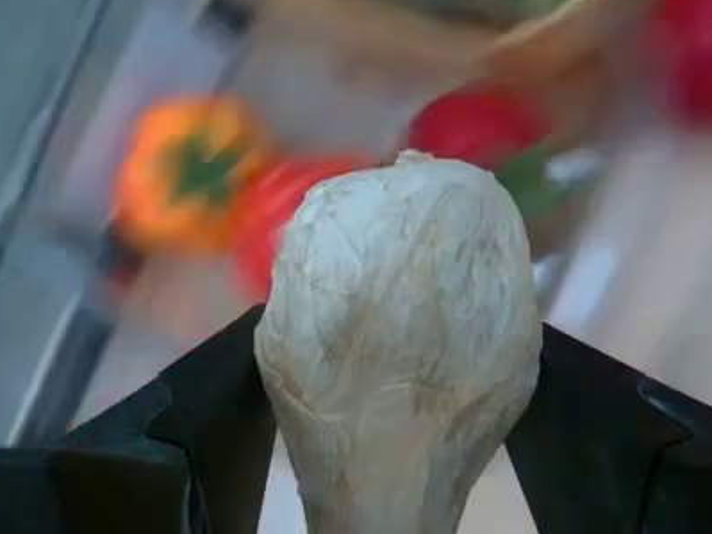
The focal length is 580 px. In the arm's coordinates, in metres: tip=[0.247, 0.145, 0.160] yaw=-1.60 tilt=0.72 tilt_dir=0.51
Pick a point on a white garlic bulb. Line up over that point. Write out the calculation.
White garlic bulb: pixel (398, 325)
Spot straight below the gripper: (382, 333)
Offset right in the picture ≈ 0.016 m
Offset up in the picture ≈ -0.003 m
Picture right, in the arm's axes = (cos(yaw), sin(yaw)) = (cos(-1.60), sin(-1.60)) = (-0.029, -1.000)
Picture up, in the arm's axes = (-sin(yaw), cos(yaw)) = (1.000, -0.029)
Move = offset right · picture right + offset up · picture up = 0.016 · (-0.029, -1.000) + (-0.003) · (1.000, -0.029) = (-0.003, -0.016) m
Target = tip + move = (0.247, 0.145) + (-0.003, -0.016) = (0.244, 0.129) m
Distance to move = √((-0.003)² + (-0.016)²) = 0.016 m
Lined up before moving (within 0.02 m)? 0.016 < 0.02, so yes
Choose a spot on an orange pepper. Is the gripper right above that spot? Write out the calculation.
Orange pepper: pixel (184, 172)
Spot straight below the gripper: (382, 333)
Offset right in the picture ≈ -0.128 m
Offset up in the picture ≈ 0.085 m
Picture right, in the arm's axes = (cos(yaw), sin(yaw)) = (cos(-1.60), sin(-1.60)) = (-0.029, -1.000)
Picture up, in the arm's axes = (-sin(yaw), cos(yaw)) = (1.000, -0.029)
Move = offset right · picture right + offset up · picture up = -0.128 · (-0.029, -1.000) + 0.085 · (1.000, -0.029) = (0.089, 0.126) m
Target = tip + move = (0.247, 0.145) + (0.089, 0.126) = (0.336, 0.271) m
Distance to move = √(0.089² + 0.126²) = 0.154 m
Lined up (within 0.02 m)? 0.154 ≥ 0.02, so no
